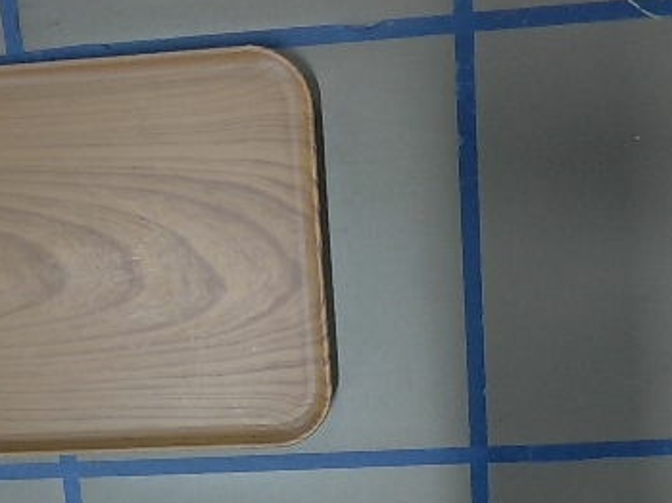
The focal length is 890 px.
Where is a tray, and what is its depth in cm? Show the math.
Position in the image: (58, 250)
Edges: (37, 64), (65, 451)
Size in pixels = √((65 − 37)² + (451 − 64)²) = 388 px
Physical size ≈ 22.7 cm
Depth = focal length × physical size / size in pixels = 890 × 22.7 / 388 = 52.1 cm
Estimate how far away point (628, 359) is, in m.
0.50
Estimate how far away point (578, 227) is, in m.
0.48
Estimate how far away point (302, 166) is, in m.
0.49
